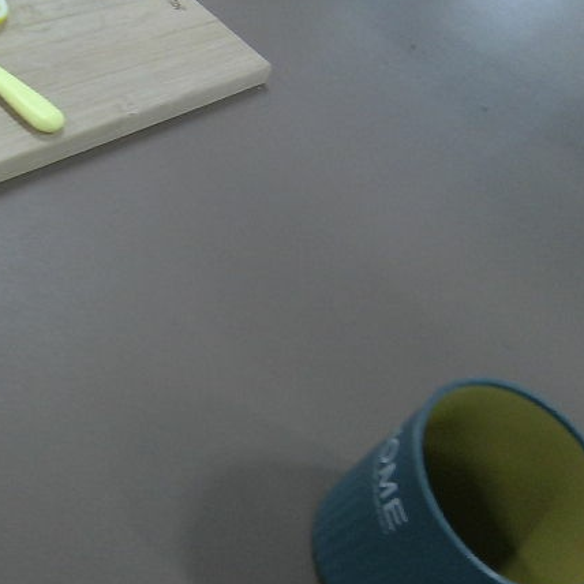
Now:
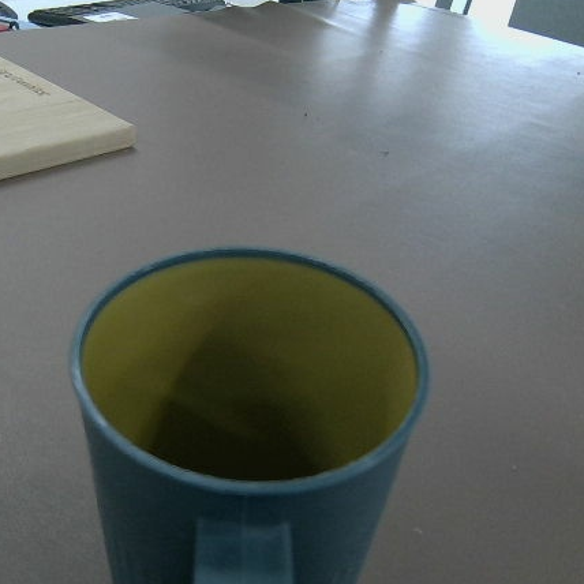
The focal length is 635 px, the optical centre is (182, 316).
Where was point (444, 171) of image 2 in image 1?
[535, 139]
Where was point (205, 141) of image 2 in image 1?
[327, 80]
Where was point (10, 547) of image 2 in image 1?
[250, 513]
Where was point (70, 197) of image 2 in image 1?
[221, 151]
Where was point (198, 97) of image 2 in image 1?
[313, 11]
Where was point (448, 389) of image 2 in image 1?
[533, 392]
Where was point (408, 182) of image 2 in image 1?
[506, 151]
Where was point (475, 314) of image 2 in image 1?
[555, 316]
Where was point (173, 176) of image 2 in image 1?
[305, 129]
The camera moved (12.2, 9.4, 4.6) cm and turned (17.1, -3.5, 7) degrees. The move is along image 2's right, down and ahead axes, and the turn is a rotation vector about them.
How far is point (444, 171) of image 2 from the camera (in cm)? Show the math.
In image 1: (535, 139)
Lens distortion: small
With the camera's turn undone = (535, 139) rotated by (-17.1, 3.5, -7) degrees = (557, 287)
Parallax in y = 287 - 171 = 116 px
Pixels from centre = 287 - 316 = -29 px
Depth = (focal length × move down - pixels from centre × move ahead) / parallax = (635 × 9.4 - (-29) × 4.6) / 116 = (5969 - (-133.4)) / 116 = 6102.4 / 116 = 52.6 cm
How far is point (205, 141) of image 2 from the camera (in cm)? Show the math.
In image 1: (327, 80)
Lens distortion: small
With the camera's turn undone = (327, 80) rotated by (-17.1, 3.5, -7) degrees = (340, 260)
Parallax in x = 340 - 205 = 135 px
Pixels from centre = 340 - 182 = 158 px
Depth = (focal length × move right - pixels from centre × move ahead) / parallax = (635 × 12.2 - 158 × 4.6) / 135 = (7747 - 726.8) / 135 = 7020.2 / 135 = 52.0 cm
